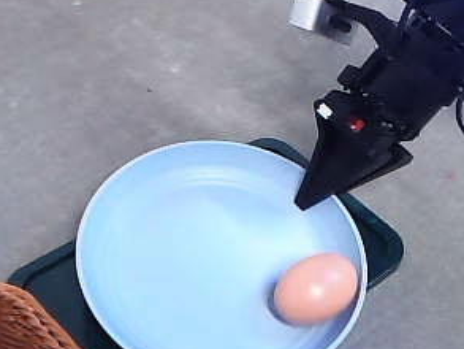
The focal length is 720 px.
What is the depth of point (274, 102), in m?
0.68
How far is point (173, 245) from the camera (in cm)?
54.9
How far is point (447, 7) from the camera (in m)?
0.45
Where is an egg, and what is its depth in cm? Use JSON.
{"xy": [319, 286], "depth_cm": 49.2}
